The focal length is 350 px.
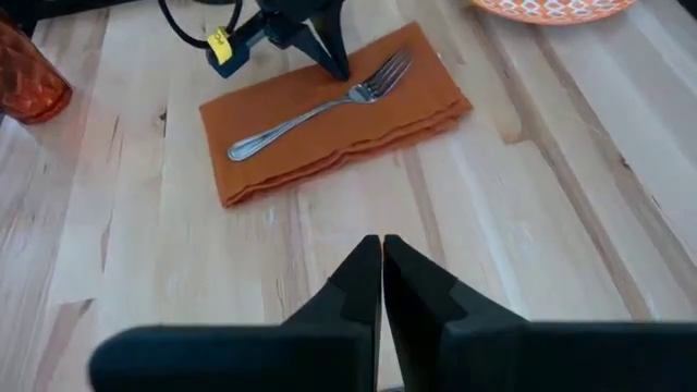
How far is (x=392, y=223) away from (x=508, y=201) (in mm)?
96

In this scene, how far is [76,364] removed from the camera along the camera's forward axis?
0.264m

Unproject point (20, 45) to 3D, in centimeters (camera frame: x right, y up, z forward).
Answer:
(-31.2, 14.5, 33.6)

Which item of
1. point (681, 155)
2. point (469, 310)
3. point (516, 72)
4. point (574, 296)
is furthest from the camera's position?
point (516, 72)

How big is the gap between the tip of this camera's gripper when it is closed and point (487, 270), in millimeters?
185

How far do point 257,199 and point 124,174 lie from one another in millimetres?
140

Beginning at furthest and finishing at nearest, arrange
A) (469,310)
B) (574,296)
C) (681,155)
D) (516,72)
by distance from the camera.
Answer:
(516,72), (681,155), (574,296), (469,310)

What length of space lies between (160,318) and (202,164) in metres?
0.139

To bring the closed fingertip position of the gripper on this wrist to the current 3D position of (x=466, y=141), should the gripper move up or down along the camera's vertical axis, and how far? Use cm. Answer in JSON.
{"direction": "up", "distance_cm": 6.9}

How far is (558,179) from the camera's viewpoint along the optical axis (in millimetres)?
291

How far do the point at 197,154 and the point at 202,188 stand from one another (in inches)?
1.59

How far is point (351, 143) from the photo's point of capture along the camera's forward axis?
0.317 metres

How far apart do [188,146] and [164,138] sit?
1.17 inches

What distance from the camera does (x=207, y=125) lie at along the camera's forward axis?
34.3cm

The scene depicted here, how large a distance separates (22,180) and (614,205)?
53.9 cm

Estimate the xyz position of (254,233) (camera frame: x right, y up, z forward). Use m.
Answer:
(-0.077, -0.030, 0.297)

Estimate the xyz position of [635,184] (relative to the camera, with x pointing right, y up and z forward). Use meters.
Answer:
(0.233, 0.010, 0.282)

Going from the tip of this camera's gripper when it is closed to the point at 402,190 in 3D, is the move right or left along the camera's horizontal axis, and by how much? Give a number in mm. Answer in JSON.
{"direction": "right", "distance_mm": 37}

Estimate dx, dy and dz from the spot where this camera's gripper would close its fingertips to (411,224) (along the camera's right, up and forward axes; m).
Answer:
(0.042, -0.004, 0.177)

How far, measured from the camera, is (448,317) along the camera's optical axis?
61 mm

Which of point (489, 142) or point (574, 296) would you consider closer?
point (574, 296)

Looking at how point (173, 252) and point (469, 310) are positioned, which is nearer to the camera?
point (469, 310)

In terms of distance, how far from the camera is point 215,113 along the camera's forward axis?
0.350 meters

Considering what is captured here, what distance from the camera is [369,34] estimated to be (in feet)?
1.272

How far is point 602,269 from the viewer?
10.09 inches

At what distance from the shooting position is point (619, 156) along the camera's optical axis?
0.965 ft

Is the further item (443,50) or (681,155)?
(443,50)
